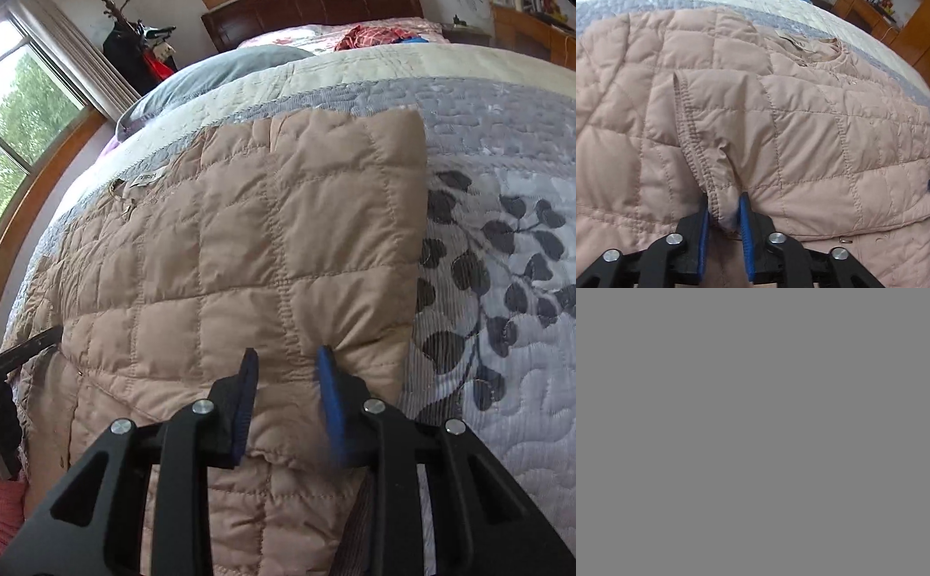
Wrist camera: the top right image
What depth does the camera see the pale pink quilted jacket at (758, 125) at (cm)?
About 14.7 cm.
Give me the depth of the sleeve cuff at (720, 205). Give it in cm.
About 11.1 cm.
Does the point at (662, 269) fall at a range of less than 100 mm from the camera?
Yep.
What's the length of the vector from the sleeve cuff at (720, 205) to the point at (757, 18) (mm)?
About 274 mm.
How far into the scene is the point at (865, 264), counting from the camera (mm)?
About 142 mm.
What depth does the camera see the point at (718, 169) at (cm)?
About 12.2 cm.
